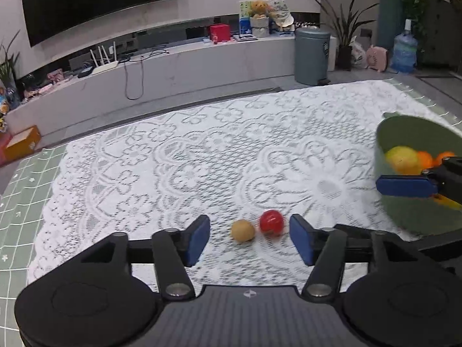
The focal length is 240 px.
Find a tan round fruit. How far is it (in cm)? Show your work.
Location: (241, 231)
Edges: (230, 234), (254, 227)
Size in the image = √((254 − 230)² + (234 − 227)²) = 25 px
True size ≈ 2.7 cm
Depth = focal length × true size ÷ size in the image = 240 × 2.7 ÷ 25 = 25.9 cm
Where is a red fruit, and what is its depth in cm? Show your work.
Location: (270, 221)
Edges: (259, 221), (283, 221)
Size in the image = 283 − 259 = 24 px
True size ≈ 2.7 cm
Depth = focal length × true size ÷ size in the image = 240 × 2.7 ÷ 24 = 27.0 cm
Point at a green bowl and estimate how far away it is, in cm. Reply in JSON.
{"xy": [424, 217], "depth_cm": 20.7}
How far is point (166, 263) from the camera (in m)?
0.073
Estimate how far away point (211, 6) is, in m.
1.533
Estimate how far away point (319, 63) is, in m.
1.556
